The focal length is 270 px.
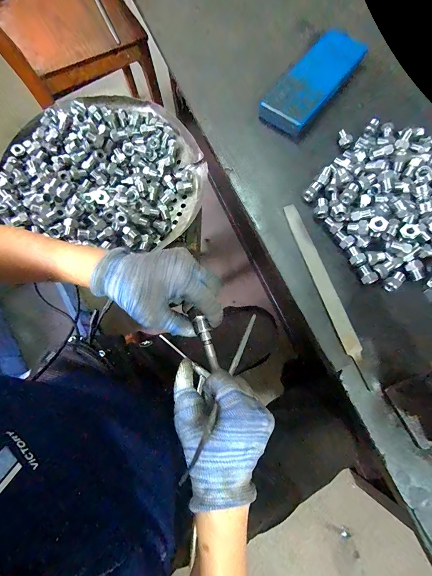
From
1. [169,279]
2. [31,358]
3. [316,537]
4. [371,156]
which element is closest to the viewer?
[169,279]

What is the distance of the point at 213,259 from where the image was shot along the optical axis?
1093mm

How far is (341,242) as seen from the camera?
42.0cm

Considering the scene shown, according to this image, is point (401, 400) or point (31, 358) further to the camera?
point (31, 358)

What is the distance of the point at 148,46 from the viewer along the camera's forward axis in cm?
79.9

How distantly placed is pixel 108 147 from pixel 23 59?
0.475 metres

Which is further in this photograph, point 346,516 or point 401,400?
point 346,516

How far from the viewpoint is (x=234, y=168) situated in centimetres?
48.5

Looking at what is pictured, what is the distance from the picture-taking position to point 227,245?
1.074 m

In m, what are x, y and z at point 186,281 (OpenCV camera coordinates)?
(-0.027, -0.006, 0.245)

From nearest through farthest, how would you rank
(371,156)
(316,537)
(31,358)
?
(371,156) → (31,358) → (316,537)

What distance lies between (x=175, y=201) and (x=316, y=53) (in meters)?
0.396

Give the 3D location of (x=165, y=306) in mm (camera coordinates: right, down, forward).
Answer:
(-48, 18, 258)

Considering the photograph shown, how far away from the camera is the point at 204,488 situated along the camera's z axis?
8.95 inches

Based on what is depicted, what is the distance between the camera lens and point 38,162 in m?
0.501

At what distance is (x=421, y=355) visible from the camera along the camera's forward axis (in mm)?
369

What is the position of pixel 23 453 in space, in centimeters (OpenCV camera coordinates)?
(-13.1, 11.2, 18.3)

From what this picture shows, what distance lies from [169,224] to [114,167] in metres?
0.158

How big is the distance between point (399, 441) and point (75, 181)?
26.12 inches

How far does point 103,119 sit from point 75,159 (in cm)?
9.3

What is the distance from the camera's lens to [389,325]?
1.294 ft

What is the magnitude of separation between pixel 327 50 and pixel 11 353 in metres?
0.806

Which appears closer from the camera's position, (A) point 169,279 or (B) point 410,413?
(A) point 169,279
